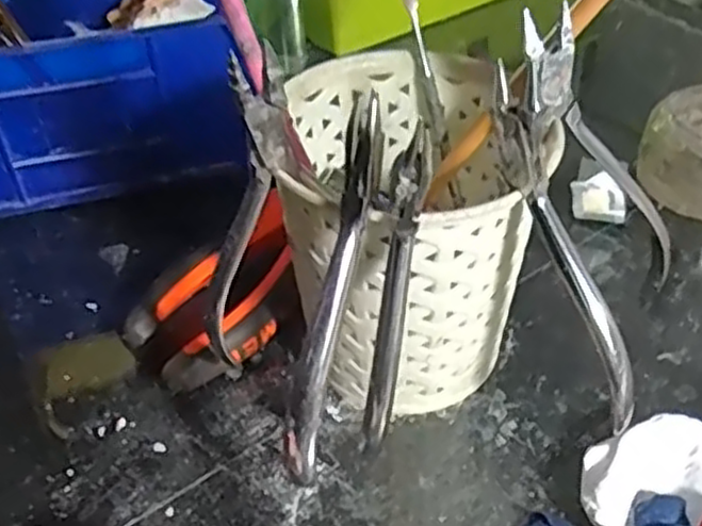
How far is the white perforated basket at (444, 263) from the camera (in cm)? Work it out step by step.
Endpoints: (371, 51), (442, 410)
Physical size ≈ 14.3 cm
Apparent size = √((442 − 371)² + (410 − 51)²) = 366 px
Focal length ≈ 790 px
Depth = focal length × physical size / apparent size = 790 × 14.3 / 366 = 30.9 cm
